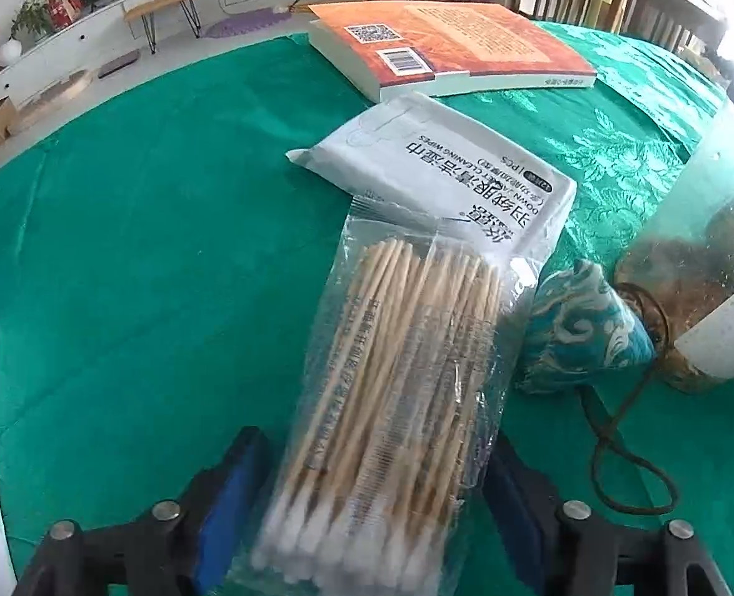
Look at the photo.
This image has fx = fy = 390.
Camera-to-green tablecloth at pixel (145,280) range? 147 mm.
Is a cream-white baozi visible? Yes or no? No.
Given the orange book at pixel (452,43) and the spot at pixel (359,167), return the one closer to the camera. The spot at pixel (359,167).
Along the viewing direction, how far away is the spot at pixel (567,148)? 196 mm.
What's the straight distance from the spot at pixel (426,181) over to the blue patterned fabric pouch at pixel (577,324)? 82 mm.
